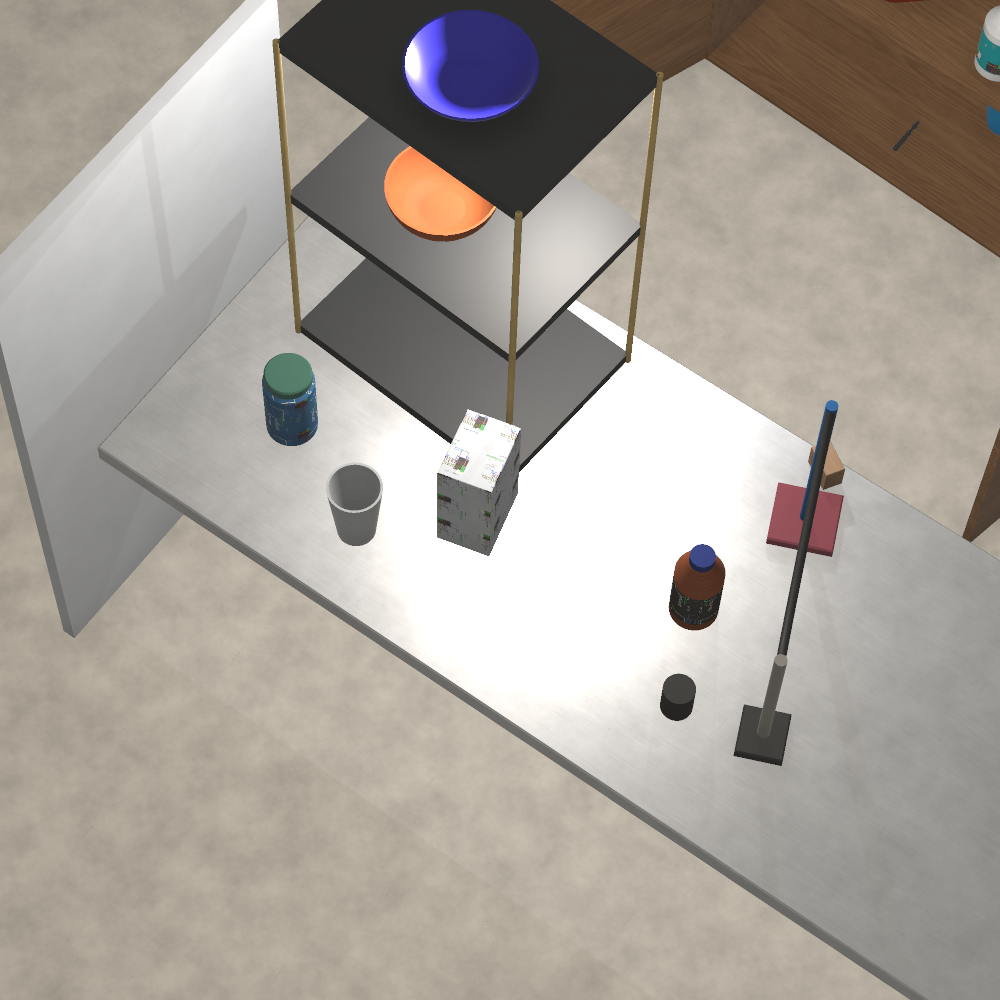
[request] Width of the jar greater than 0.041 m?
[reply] yes
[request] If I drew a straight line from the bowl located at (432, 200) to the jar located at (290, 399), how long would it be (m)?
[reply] around 0.30 m
